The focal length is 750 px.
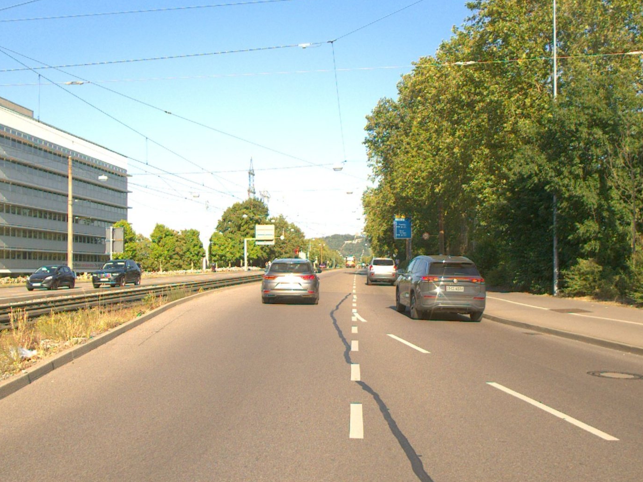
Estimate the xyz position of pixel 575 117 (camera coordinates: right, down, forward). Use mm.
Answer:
(8647, -4022, 26169)

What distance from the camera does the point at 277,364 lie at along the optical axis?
10.6 m

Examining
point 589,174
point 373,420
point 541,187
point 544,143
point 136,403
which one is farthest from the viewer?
point 541,187

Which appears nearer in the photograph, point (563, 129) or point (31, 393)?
point (31, 393)

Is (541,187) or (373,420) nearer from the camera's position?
(373,420)

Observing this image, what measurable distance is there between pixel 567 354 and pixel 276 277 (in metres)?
12.0

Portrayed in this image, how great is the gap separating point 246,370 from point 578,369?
4797mm

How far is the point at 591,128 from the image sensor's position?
25.3m

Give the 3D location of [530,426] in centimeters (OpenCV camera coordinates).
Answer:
(192, 163, 701)

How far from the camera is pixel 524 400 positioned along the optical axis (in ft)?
27.2

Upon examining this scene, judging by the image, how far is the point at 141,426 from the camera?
6683mm

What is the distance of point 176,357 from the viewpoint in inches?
436

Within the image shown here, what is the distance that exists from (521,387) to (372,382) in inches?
71.3

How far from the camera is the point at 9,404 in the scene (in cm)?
741

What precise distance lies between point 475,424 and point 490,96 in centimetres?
2561

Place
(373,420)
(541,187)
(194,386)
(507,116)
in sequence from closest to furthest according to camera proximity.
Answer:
(373,420)
(194,386)
(541,187)
(507,116)

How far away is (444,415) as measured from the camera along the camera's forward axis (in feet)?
24.6

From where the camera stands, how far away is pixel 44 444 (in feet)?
19.6

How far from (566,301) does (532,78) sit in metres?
10.1

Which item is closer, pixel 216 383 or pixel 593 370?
pixel 216 383

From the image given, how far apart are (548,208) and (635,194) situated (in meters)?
4.34

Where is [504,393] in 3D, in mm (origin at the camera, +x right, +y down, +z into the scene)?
(2105, 1672, 8737)

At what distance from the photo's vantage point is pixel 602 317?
1846cm
